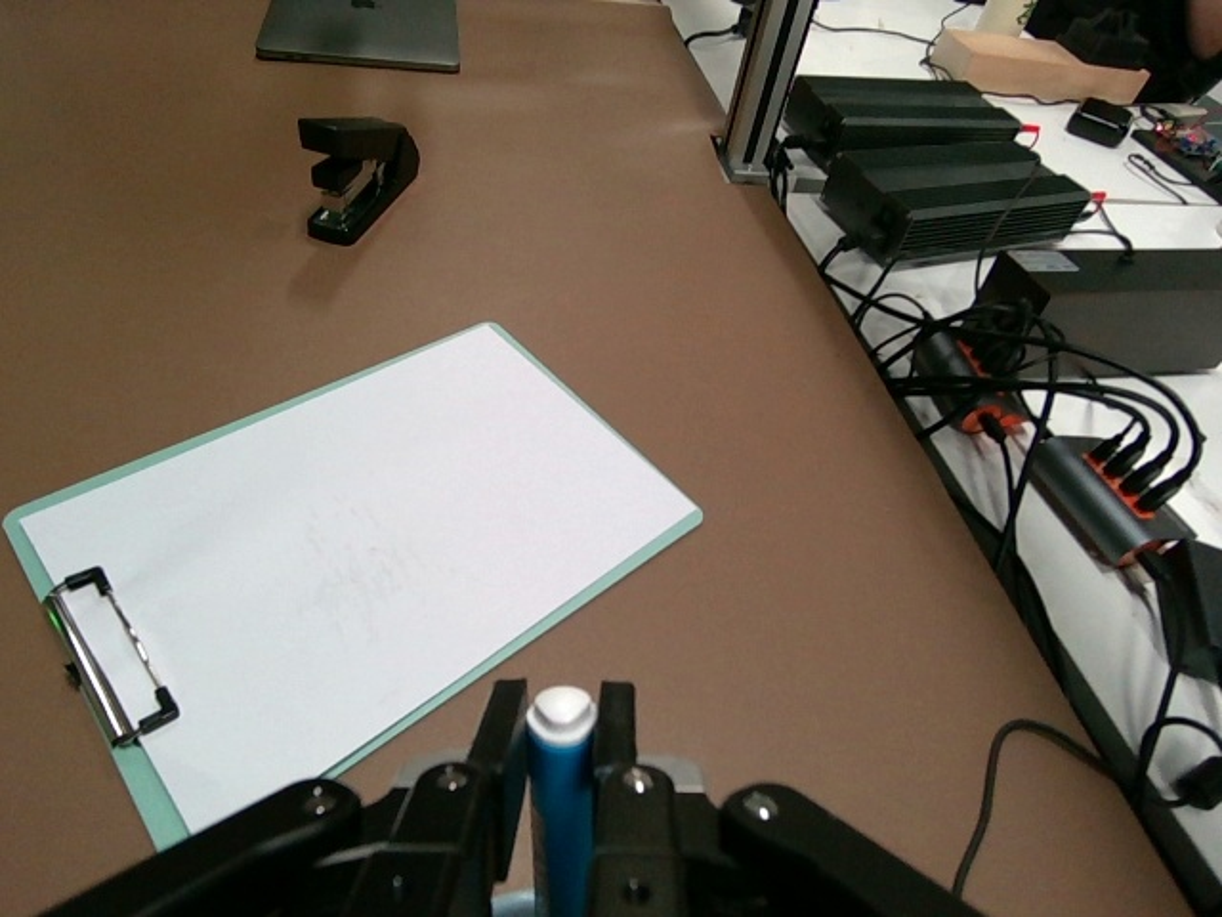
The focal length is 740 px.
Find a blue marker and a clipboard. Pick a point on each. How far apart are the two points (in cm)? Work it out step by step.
Blue marker: at (562, 715), depth ≈ 14.7 cm
Clipboard: at (319, 564), depth ≈ 38.5 cm
Gap in the image plane ≈ 14.4 cm
Depth gap = 38.5 - 14.7 = 23.8 cm
Distance = √(gap in the image plane² + depth gap²) = √(14.4² + 23.8²) = 27.8 cm
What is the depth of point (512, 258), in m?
0.598
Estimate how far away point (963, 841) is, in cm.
34.1
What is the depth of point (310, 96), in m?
0.735
